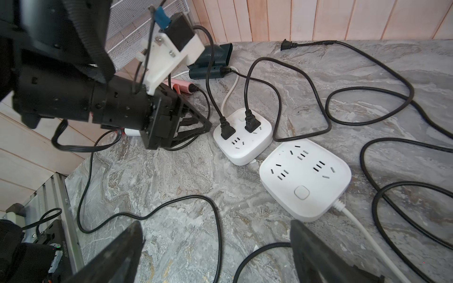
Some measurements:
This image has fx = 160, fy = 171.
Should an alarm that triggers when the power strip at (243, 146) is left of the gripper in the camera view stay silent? Yes
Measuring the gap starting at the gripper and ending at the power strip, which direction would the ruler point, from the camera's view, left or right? Right
